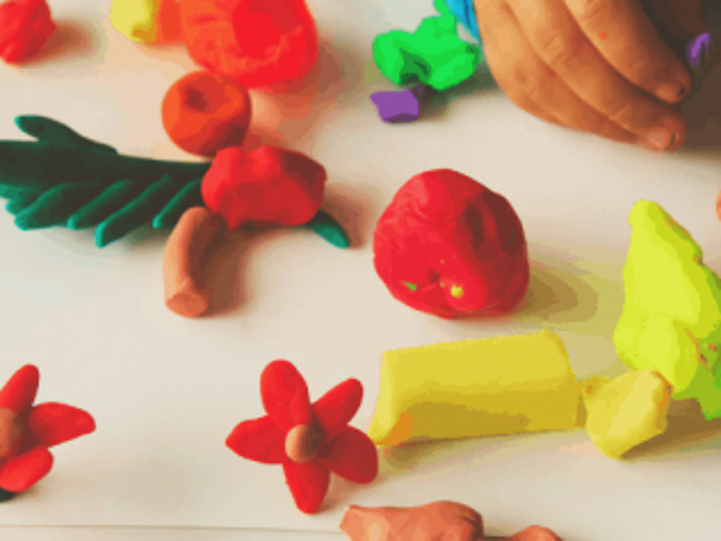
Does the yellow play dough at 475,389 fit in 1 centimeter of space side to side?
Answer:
Nope
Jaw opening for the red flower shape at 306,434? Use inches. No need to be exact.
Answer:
About 1 inch
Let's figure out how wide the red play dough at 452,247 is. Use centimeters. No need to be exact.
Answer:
About 4 centimeters
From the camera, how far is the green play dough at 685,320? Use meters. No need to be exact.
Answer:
About 0.34 meters
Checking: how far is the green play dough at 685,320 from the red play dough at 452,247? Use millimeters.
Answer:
About 55 millimeters
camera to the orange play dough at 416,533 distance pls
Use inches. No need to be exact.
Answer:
About 13 inches
